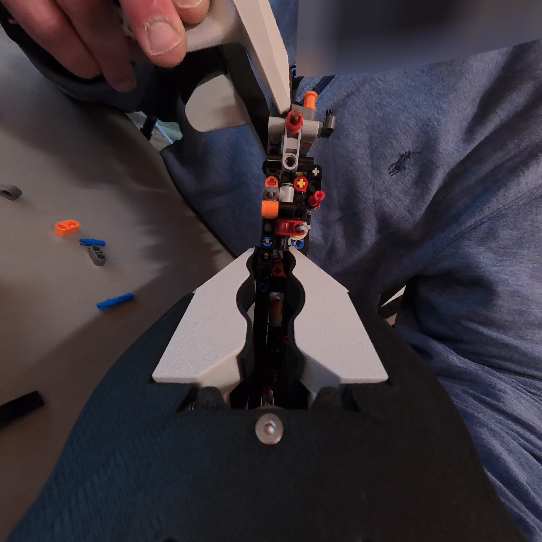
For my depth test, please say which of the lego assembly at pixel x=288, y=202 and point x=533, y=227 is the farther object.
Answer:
point x=533, y=227
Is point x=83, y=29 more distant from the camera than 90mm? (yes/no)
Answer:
yes
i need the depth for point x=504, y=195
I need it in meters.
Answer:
0.196m
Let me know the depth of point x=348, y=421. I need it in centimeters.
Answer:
5.0cm
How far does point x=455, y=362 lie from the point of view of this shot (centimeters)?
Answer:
22.3cm
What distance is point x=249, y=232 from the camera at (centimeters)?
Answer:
28.9cm
